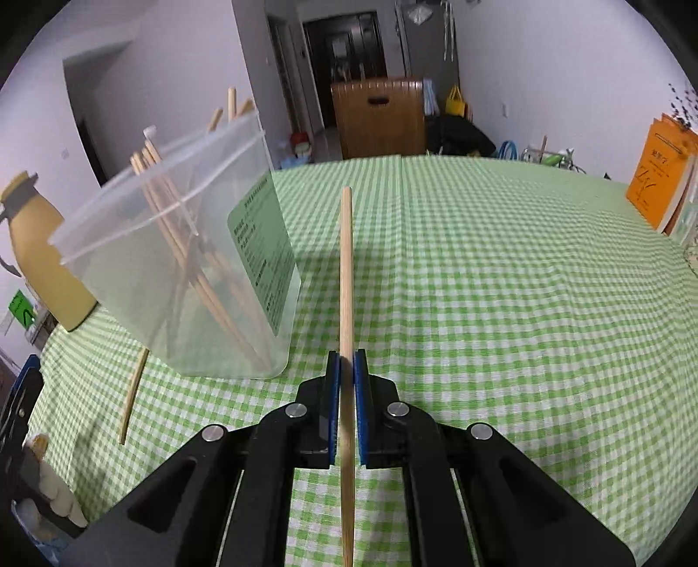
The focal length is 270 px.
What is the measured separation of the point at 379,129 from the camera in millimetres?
1000

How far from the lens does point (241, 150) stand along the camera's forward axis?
5.49 inches

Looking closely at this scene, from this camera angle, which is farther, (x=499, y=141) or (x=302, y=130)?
(x=302, y=130)

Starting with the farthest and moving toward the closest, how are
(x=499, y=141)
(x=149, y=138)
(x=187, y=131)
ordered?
(x=187, y=131) → (x=499, y=141) → (x=149, y=138)

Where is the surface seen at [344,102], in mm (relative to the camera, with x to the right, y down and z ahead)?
(-13, -803, 953)

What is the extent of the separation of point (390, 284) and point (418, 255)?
5.3 centimetres

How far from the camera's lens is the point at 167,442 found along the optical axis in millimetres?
167

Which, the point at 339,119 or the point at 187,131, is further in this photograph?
the point at 187,131

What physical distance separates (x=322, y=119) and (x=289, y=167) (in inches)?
86.18

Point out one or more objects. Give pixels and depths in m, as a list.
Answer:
- container (184, 262): 0.113 m

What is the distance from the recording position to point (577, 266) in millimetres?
229

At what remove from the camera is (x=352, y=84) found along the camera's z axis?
2.980 feet

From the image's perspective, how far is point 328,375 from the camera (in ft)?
0.33

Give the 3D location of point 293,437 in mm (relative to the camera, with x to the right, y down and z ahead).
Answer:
(-16, 44, 71)

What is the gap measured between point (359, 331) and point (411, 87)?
1113 mm

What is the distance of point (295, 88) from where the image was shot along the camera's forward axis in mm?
2957

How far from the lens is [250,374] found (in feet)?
0.65

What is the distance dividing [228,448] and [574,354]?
9.94 inches
